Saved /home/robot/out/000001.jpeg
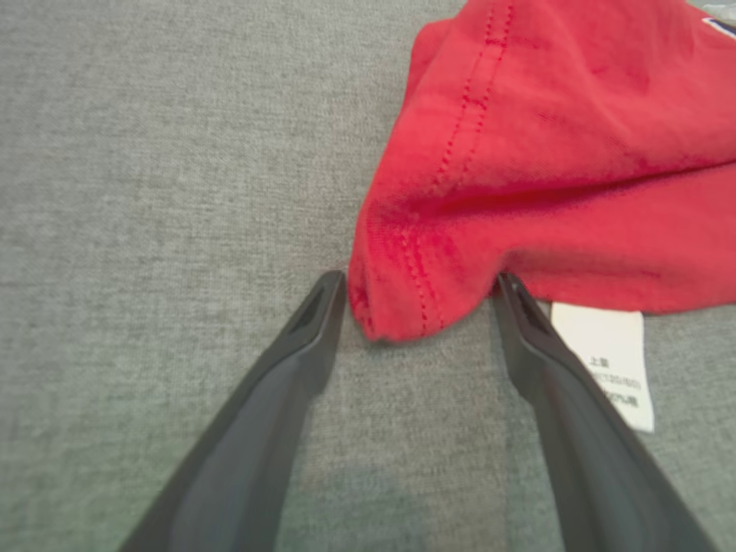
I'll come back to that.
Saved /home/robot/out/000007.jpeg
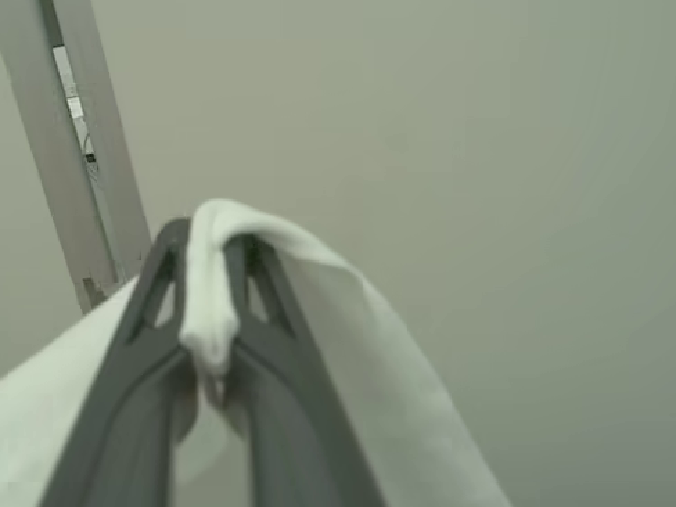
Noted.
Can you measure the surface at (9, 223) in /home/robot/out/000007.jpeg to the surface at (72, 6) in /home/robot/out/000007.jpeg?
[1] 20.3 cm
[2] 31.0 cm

1

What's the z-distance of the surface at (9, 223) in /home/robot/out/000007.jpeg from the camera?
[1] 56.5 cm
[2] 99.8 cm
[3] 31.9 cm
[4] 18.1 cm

1

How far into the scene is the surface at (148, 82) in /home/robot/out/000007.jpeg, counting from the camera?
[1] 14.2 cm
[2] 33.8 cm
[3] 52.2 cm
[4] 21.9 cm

3

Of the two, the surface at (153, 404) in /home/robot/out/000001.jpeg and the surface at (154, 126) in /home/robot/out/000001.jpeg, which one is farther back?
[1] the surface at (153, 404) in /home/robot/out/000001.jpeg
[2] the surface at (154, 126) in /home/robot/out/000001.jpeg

2

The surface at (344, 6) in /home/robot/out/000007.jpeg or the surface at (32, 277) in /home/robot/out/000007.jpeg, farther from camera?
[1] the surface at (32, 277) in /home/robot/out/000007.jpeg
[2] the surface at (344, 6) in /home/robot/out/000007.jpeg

1

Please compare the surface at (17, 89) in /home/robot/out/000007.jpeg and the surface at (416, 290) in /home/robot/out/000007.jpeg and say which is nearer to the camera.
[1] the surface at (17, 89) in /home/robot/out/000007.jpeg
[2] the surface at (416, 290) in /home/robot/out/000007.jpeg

1

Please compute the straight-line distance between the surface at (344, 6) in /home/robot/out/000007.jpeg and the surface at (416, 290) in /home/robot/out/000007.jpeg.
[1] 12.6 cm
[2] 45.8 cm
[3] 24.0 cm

3

